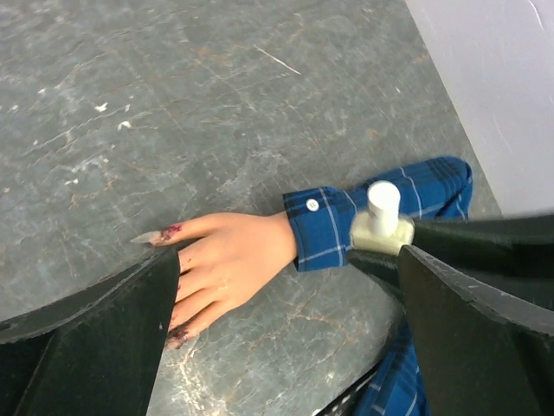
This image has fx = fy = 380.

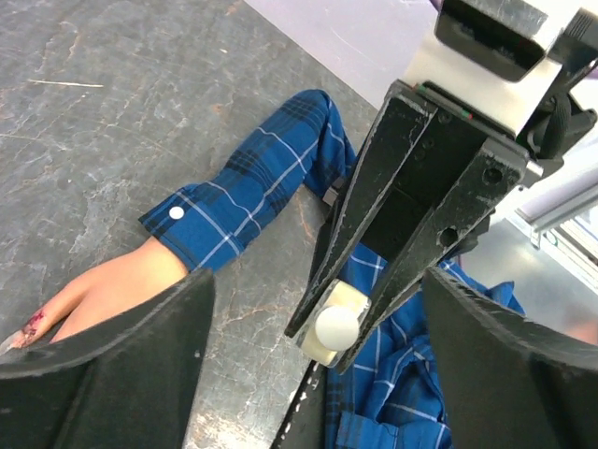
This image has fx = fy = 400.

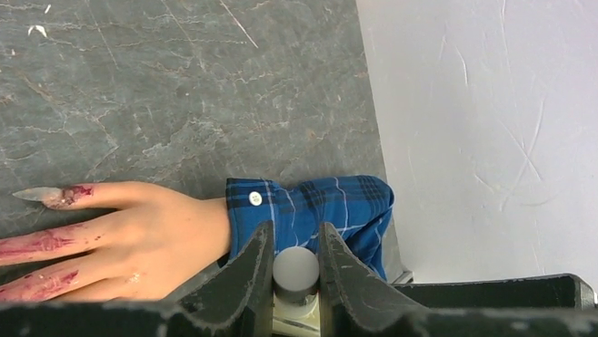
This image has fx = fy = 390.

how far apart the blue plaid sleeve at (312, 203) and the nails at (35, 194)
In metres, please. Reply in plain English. About 0.261 metres, straight-line.
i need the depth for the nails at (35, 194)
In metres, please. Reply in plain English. Estimated at 0.229 metres.
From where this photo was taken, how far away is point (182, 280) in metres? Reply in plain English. 0.285 metres.
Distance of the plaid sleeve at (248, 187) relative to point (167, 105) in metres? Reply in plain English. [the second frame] The distance is about 0.166 metres.
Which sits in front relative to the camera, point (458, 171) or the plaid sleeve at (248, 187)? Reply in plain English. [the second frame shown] Point (458, 171) is closest.
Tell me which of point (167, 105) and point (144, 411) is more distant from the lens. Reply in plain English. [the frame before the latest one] Point (167, 105) is further.
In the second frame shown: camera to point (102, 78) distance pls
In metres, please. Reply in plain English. Maybe 0.482 metres.
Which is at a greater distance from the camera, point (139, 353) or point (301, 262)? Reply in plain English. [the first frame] point (301, 262)
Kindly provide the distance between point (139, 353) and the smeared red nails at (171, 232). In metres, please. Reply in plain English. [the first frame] The distance is about 0.224 metres.
